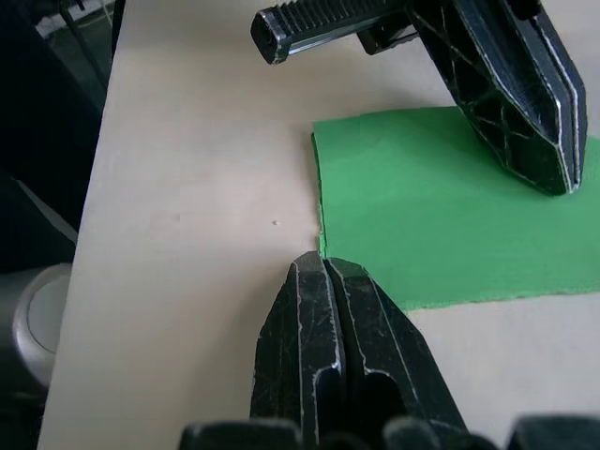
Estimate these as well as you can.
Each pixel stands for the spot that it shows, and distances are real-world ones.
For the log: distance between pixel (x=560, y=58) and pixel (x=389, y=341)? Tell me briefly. Best guess: 9.7 cm.
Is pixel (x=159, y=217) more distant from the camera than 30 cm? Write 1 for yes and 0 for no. 0
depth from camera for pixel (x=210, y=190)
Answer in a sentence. It's roughly 12.5 cm from the lens.
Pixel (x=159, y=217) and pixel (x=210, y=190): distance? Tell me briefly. 1.9 cm
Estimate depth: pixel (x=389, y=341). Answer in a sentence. Its depth is about 6.3 cm.
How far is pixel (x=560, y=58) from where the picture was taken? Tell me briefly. 10.3 cm.
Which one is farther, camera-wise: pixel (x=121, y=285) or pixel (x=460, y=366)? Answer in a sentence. Pixel (x=121, y=285) is farther.
